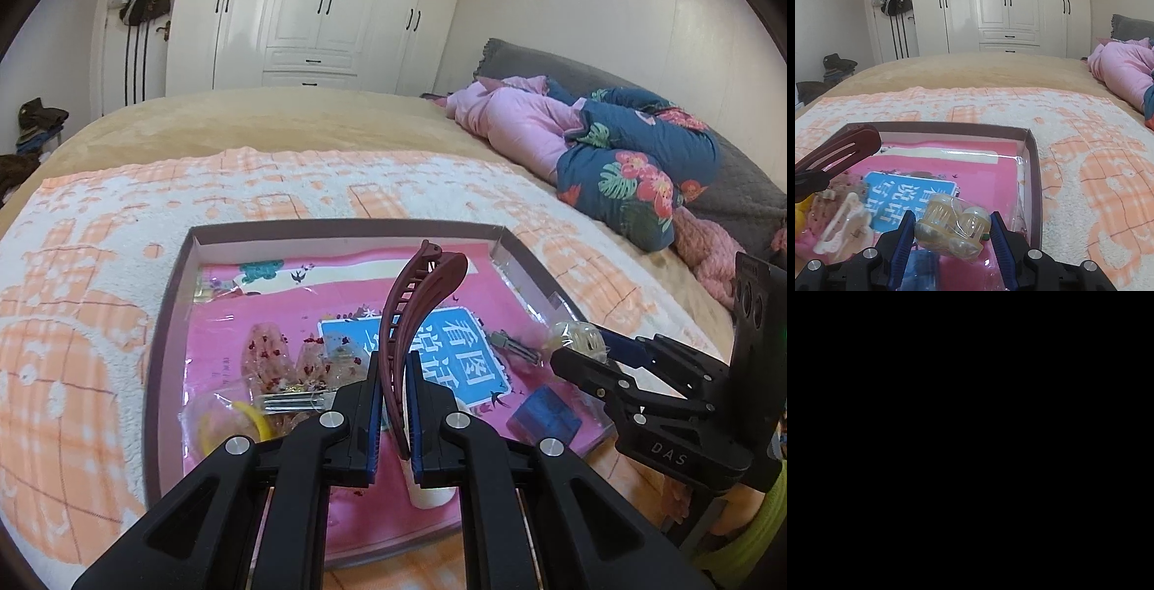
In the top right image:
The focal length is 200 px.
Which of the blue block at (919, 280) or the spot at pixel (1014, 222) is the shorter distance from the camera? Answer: Closer: the blue block at (919, 280)
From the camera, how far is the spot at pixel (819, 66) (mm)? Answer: It's 1627 millimetres away.
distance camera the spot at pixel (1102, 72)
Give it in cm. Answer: Approximately 66.4 centimetres.
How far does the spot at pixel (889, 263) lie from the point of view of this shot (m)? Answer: 0.064 metres from the camera.
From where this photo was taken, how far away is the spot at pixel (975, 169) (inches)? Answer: I'd estimate 9.3 inches.
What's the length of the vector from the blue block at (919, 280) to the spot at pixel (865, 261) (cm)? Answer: 6.3 centimetres
